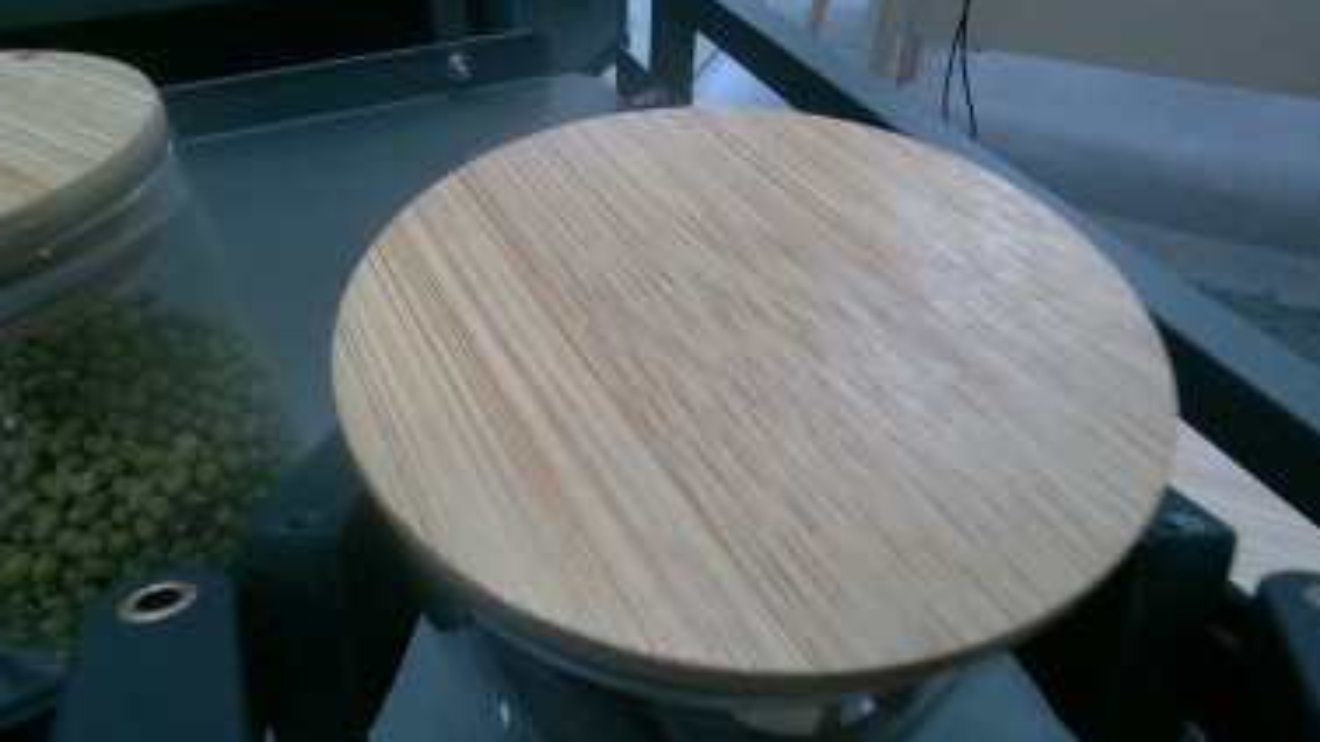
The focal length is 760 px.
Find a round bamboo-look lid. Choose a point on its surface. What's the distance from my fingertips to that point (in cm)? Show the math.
Where the fingertips would meet: at (689, 430), depth ≈ 11.2 cm
Round bamboo-look lid: at (754, 376), depth ≈ 5.1 cm
Ahead = object depth - fingertip depth = 5.1 - 11.2 = -6.1 cm
Right of the fingertips ≈ 0.0 cm
Down from the fingertips ≈ -0.7 cm
Straight-line distance = √(ahead² + right² + down²) = √((-6.1)² + 0.0² + (-0.7)²) = 6.1 cm
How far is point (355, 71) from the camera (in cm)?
26.6
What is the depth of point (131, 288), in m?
0.094
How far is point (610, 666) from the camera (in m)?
0.041
